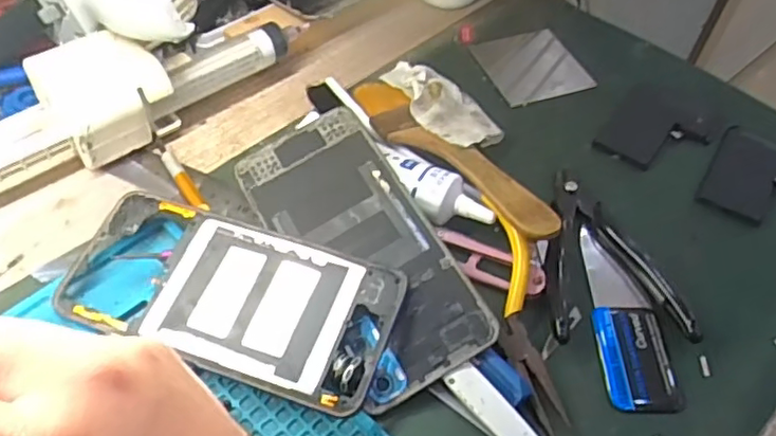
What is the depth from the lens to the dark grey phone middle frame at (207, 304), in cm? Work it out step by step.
Opposite edges: (89, 242), (383, 349)
Actual span across the line of sight ≈ 15.3 cm
Span in the image = √((383 − 89)² + (349 − 242)²) = 313 px
Focal length ≈ 650 px
Depth = focal length × actual span ÷ span in the image = 650 × 15.3 ÷ 313 = 31.8 cm
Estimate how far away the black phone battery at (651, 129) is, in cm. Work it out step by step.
Opposite edges: (621, 100), (708, 142)
Actual span across the line of sight ≈ 6.2 cm
Span in the image = √((708 − 621)² + (142 − 100)²) = 97 px
Depth = focal length × actual span ÷ span in the image = 650 × 6.2 ÷ 97 = 41.5 cm
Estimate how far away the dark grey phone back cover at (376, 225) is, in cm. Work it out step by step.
Opposite edges: (299, 128), (440, 378)
Actual span across the line of sight ≈ 14.6 cm
Span in the image = √((440 − 299)² + (378 − 128)²) = 287 px
Depth = focal length × actual span ÷ span in the image = 650 × 14.6 ÷ 287 = 33.1 cm
